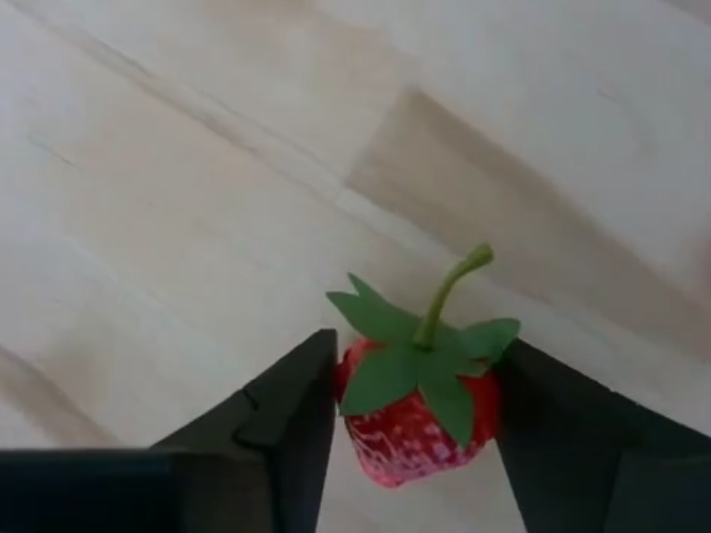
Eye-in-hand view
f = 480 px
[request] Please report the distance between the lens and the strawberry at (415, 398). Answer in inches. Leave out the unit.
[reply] 3.6
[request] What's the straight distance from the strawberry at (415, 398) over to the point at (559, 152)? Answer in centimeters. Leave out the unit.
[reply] 7.1
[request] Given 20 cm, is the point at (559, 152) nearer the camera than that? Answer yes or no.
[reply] Yes
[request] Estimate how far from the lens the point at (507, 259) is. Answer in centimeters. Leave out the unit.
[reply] 11.5
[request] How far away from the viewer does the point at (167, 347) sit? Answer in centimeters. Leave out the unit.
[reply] 12.4
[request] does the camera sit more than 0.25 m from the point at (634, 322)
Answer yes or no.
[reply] No
